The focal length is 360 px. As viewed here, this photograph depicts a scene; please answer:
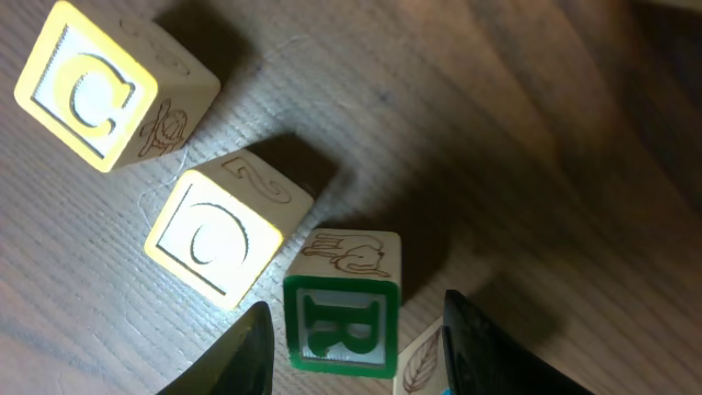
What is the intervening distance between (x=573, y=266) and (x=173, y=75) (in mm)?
126

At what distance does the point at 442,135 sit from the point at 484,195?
0.02 meters

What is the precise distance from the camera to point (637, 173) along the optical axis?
3.87 inches

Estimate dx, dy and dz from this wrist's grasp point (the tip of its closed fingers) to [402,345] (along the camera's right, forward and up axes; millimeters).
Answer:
(20, 32, -18)

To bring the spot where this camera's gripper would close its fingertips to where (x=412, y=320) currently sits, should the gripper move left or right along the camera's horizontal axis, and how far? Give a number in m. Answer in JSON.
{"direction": "right", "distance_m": 0.023}

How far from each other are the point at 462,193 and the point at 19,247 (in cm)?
17.0

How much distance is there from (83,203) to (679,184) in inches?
7.54

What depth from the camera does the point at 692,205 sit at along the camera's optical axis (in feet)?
0.32

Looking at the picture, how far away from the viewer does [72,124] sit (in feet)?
0.28

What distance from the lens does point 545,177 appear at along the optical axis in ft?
0.34

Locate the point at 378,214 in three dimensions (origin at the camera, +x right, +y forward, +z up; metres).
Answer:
(0.010, 0.113, -0.006)

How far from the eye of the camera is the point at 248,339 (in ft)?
0.25

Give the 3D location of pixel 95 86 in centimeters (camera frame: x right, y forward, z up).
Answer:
(-5.9, 8.3, 2.6)

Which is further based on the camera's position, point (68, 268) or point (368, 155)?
point (68, 268)

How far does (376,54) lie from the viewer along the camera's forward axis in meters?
0.10

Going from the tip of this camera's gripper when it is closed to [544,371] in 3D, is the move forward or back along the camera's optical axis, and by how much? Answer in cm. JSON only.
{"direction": "back", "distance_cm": 3.8}

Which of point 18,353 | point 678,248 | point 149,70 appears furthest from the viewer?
point 18,353

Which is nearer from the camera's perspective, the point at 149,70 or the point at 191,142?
the point at 149,70

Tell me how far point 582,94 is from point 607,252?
4.8cm

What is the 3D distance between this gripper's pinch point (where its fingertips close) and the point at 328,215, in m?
0.04

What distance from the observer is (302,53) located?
0.10 meters

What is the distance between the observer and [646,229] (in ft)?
0.34

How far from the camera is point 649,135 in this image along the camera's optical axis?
0.10 meters

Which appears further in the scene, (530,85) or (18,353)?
(18,353)

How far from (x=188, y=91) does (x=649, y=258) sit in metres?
0.14

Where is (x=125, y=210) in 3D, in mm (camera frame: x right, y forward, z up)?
(-80, 128, -5)

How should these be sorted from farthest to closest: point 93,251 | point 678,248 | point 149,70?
point 93,251 > point 678,248 > point 149,70
